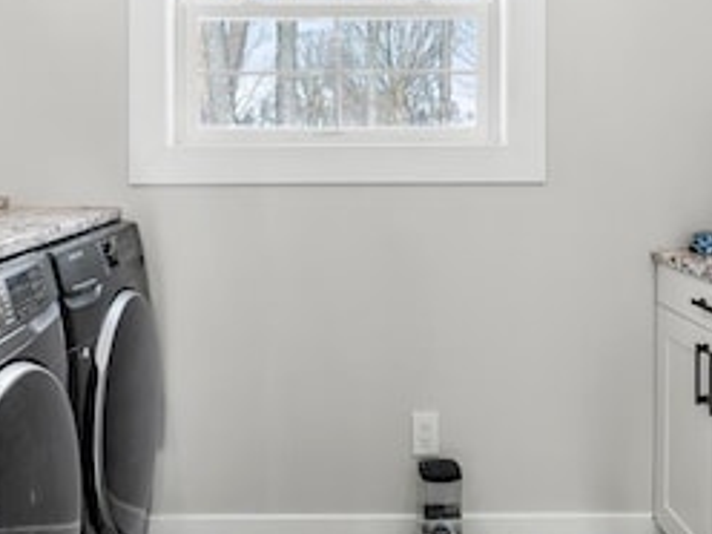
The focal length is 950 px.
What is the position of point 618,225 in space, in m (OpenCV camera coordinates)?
(0.75, -0.13, 2.73)

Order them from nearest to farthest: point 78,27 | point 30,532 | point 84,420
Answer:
point 30,532, point 84,420, point 78,27

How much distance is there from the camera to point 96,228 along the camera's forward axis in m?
2.40

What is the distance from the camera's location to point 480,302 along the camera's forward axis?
2.76 meters

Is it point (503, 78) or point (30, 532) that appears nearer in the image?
point (30, 532)

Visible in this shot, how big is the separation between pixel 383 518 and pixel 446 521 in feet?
0.77

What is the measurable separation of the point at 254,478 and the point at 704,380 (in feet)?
4.13

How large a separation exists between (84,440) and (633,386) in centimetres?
155

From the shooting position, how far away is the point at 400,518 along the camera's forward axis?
2.80m

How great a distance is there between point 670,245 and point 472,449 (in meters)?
0.81

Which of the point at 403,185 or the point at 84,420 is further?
the point at 403,185

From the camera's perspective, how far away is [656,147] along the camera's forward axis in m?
2.70

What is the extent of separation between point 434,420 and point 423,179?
0.69 m

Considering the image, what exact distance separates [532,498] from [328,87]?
1.32m

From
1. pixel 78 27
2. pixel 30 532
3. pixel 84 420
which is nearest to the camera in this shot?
pixel 30 532

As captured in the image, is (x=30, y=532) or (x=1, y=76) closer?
(x=30, y=532)

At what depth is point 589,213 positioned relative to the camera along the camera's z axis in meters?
2.73

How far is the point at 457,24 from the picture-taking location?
2.77m

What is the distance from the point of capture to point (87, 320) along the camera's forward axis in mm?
2053

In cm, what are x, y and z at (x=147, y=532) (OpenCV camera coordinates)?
(-57, 72, 272)

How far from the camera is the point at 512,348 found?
9.10 ft

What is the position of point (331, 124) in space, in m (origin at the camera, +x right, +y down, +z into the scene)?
(-0.07, -0.43, 2.81)

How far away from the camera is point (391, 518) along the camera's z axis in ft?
9.19
